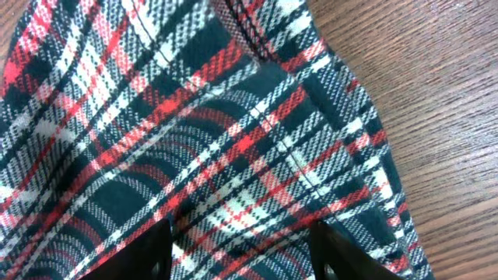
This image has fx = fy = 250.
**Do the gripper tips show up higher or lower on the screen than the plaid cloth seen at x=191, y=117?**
lower

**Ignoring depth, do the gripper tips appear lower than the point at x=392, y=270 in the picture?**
no

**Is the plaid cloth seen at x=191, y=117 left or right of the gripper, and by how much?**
2 centimetres left

